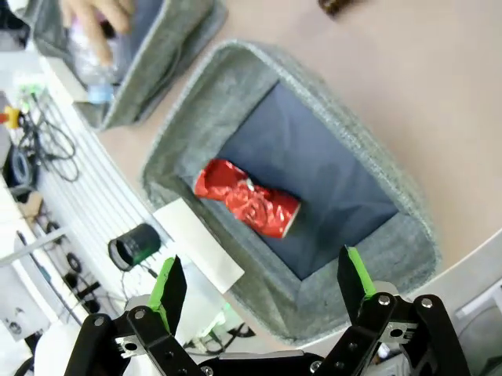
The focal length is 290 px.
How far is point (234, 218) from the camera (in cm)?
37.8
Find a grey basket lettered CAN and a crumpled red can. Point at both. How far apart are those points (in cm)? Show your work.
Grey basket lettered CAN: pixel (352, 134), depth ≈ 20.6 cm
Crumpled red can: pixel (246, 199), depth ≈ 33.1 cm
Offset across the image ≈ 9.9 cm
Depth offset = 33.1 − 20.6 = 12.5 cm
Total distance = √(offset across the image² + depth offset²) = √(9.9² + 12.5²) = 15.9 cm
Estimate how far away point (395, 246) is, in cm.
27.9
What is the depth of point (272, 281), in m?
0.366
